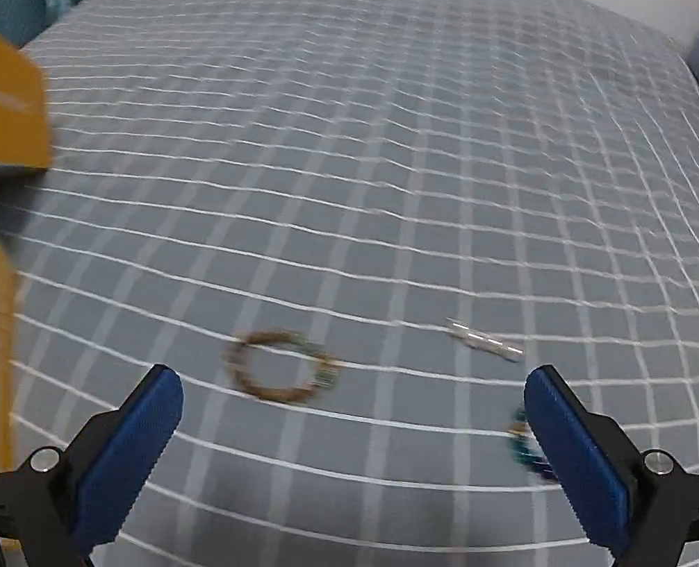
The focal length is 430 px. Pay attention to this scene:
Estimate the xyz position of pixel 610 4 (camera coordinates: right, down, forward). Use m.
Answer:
(0.629, -0.659, 0.721)

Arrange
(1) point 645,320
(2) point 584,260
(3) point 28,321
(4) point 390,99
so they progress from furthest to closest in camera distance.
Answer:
(4) point 390,99, (2) point 584,260, (1) point 645,320, (3) point 28,321

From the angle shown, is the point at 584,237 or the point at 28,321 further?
the point at 584,237

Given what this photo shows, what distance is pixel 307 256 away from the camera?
32.7cm

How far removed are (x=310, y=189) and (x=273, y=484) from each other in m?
0.25

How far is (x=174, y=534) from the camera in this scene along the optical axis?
19.4 cm

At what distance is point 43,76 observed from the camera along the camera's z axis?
35.8 centimetres

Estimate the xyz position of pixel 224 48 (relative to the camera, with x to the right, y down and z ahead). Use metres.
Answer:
(-0.200, -0.368, 0.584)

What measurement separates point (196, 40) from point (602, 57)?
0.75 meters

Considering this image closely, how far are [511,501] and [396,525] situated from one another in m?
0.07

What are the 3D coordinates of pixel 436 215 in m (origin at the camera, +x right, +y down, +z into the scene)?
(0.076, -0.060, 0.369)

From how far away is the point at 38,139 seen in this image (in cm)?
35.8

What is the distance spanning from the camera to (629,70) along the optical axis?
619 millimetres

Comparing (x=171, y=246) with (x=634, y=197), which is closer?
(x=171, y=246)

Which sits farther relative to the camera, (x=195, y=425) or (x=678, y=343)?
(x=678, y=343)

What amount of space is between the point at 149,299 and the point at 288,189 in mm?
159

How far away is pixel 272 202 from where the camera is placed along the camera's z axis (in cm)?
36.4

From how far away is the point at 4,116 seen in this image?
0.27 m

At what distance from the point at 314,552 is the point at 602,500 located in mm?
177

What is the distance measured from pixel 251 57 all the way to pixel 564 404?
630mm

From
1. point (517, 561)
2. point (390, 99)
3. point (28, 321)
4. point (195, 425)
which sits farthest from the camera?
point (390, 99)

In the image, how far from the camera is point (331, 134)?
438 mm

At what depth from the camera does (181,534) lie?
0.20m
